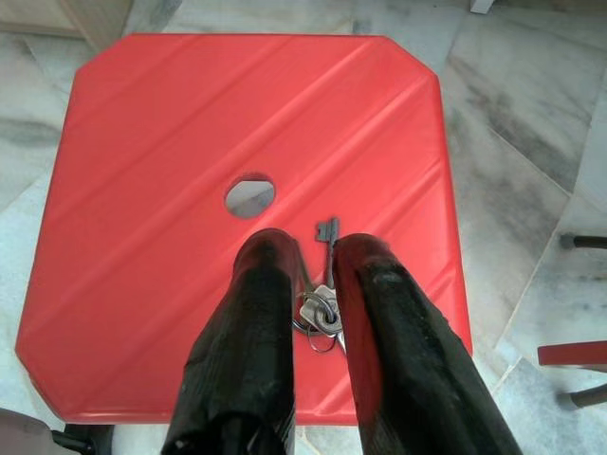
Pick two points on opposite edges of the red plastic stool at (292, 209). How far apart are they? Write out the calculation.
True size ≈ 26.6 cm
Endpoints: (38, 242), (452, 190)
Size in the image = √((452 - 38)² + (242 - 190)²) = 417 px
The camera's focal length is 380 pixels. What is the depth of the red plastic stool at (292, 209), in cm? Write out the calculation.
Depth = focal length · true size / size in the image = 380 · 26.6 / 417 = 24.2 cm
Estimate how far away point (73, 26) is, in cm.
74.4
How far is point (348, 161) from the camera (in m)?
0.255
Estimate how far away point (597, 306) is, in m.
0.650
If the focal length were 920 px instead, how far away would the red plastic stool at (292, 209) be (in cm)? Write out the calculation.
Depth = focal length · true size / size in the image = 920 · 26.6 / 417 = 58.7 cm
